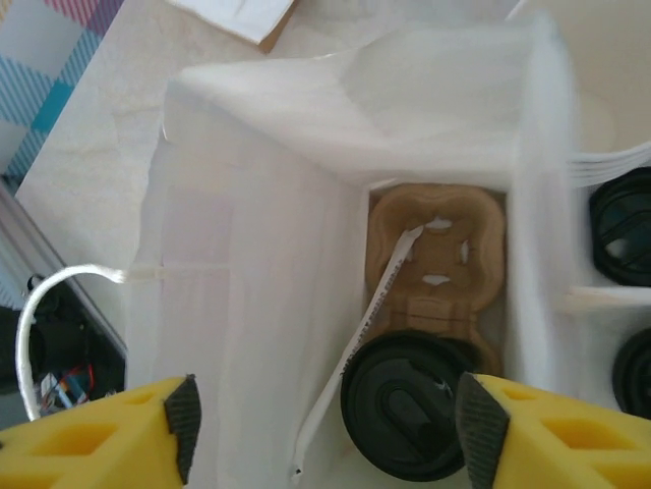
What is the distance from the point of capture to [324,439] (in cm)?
26.1

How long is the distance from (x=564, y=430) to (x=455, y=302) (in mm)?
249

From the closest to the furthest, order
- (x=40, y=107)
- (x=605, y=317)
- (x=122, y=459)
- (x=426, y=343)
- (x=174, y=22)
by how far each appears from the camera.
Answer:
(x=122, y=459) < (x=426, y=343) < (x=605, y=317) < (x=174, y=22) < (x=40, y=107)

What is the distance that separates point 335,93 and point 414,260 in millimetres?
246

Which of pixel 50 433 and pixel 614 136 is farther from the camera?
pixel 614 136

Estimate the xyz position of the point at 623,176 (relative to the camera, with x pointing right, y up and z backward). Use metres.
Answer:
(0.219, 0.050, -0.287)

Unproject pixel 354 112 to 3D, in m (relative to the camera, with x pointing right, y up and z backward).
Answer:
(0.013, 0.050, -0.150)

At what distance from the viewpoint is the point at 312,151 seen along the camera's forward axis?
0.21 m

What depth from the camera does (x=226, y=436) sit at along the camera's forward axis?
0.603 ft

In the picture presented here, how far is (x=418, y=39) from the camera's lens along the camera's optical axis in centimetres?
10.3

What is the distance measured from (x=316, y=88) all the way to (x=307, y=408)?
19.7 cm

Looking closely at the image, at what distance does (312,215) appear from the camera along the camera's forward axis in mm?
252

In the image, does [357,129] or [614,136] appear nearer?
[357,129]

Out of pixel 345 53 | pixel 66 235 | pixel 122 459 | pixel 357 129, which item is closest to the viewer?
pixel 122 459

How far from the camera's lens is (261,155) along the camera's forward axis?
7.52 inches

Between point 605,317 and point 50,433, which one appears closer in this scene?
point 50,433

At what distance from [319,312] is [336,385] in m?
0.05

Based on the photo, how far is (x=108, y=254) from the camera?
0.51 meters

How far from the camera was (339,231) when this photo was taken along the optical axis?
29.1 centimetres

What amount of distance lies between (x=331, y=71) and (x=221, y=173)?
0.227 ft

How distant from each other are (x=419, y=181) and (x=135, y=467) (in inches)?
11.34

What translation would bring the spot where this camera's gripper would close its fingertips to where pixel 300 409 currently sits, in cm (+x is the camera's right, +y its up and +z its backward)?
(-1.4, -6.6, -15.3)

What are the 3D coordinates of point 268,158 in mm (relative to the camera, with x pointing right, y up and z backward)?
(-26, 43, -196)

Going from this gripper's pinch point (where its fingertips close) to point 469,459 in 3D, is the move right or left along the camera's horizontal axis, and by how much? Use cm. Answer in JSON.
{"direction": "right", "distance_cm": 3.2}

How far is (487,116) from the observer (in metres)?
0.15

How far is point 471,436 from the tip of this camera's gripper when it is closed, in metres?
0.03

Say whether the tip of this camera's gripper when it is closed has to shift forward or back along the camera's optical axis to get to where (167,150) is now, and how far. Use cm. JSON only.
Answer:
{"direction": "forward", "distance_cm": 4.7}
